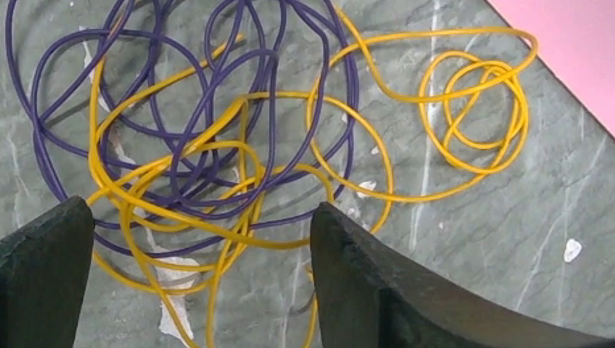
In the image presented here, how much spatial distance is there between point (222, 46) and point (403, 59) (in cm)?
7.4

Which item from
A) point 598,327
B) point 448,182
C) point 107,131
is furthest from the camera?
point 598,327

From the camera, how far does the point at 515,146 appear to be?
25.3 centimetres

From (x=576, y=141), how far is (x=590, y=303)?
0.245 feet

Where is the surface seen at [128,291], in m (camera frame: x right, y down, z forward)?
(-0.063, 0.042, 0.196)

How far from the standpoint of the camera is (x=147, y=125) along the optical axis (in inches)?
7.53

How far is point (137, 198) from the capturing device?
16.9cm

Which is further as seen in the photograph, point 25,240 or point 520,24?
point 520,24

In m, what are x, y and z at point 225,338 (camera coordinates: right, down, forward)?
(-0.031, 0.061, 0.212)

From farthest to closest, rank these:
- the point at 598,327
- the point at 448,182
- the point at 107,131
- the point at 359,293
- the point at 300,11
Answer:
the point at 598,327
the point at 448,182
the point at 300,11
the point at 107,131
the point at 359,293

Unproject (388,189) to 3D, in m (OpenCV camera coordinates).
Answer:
(0.030, 0.006, 0.229)

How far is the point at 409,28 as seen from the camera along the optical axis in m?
0.227

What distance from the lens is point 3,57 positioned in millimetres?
170

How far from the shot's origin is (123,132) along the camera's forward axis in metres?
0.189

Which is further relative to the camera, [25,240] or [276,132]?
[276,132]

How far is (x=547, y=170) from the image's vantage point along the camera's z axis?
0.261 meters

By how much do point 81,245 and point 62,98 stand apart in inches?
2.61

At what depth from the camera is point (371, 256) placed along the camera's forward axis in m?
0.107

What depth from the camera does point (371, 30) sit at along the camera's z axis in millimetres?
221

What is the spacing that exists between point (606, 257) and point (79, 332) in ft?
0.757

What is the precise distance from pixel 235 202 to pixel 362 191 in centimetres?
5.0

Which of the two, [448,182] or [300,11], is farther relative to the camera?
[448,182]
